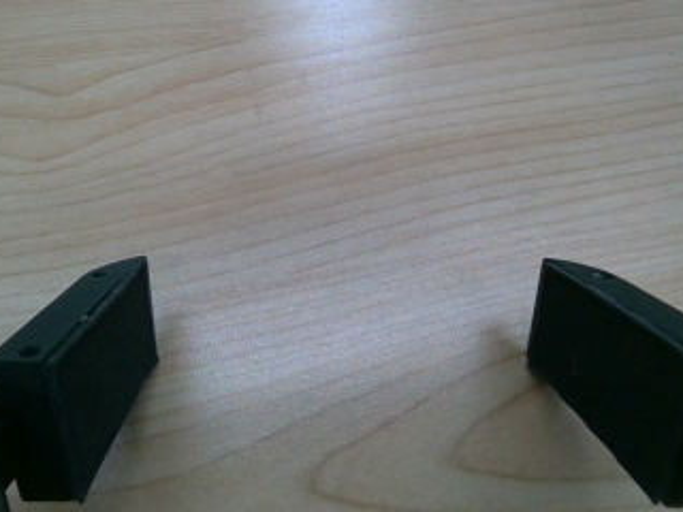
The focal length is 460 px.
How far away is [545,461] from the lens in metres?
0.10

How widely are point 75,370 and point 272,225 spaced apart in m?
0.06

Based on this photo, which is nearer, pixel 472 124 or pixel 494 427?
pixel 494 427

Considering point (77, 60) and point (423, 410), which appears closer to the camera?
point (423, 410)

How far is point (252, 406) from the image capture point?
0.313 feet

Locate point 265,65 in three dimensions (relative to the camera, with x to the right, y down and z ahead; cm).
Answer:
(-2.4, -5.9, 14.2)

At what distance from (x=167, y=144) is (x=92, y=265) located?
0.131 feet

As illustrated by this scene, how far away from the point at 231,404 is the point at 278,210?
0.05 meters

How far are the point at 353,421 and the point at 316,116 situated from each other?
8.4cm

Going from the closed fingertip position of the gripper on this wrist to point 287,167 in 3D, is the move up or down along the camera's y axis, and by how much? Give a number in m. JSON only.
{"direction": "up", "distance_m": 0.032}

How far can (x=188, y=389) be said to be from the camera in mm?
96

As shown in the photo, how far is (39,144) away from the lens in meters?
0.12

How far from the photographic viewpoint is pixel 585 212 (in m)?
0.13

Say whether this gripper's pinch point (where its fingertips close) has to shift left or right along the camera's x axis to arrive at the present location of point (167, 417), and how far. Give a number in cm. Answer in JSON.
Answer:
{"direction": "left", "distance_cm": 3.6}

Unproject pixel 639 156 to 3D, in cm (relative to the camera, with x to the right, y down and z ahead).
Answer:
(8.3, -2.8, 13.6)

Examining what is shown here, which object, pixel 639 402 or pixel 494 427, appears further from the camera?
pixel 494 427

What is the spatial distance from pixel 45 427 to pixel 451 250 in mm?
92

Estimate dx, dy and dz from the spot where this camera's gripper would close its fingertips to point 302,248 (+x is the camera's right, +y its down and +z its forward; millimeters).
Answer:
(-9, -9, 0)

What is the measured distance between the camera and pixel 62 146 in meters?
0.12

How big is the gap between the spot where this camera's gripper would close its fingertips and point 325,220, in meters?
0.02

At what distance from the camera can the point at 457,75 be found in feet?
0.48

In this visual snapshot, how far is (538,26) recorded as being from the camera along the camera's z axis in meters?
0.16

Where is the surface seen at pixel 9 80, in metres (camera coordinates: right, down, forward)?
(-0.101, -0.054, 0.131)

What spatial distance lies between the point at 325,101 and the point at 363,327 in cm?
7.0

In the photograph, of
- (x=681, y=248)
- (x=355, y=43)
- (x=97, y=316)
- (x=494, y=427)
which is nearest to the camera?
(x=97, y=316)

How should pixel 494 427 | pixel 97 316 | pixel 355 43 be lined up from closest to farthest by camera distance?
pixel 97 316
pixel 494 427
pixel 355 43

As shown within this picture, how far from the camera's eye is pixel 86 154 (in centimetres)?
12.1
